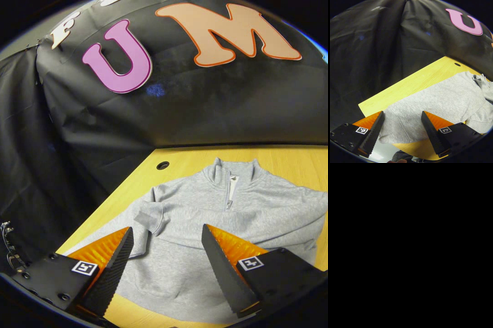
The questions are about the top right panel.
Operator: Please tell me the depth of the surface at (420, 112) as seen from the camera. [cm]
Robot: 15.7 cm
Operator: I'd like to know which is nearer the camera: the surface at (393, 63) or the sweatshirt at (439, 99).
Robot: the sweatshirt at (439, 99)
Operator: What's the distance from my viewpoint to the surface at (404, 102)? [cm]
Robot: 17.6 cm
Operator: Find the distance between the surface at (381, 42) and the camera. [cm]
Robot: 38.3 cm
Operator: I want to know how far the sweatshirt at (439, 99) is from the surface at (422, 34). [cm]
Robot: 59.5 cm
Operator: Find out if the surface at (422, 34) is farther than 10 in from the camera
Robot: yes
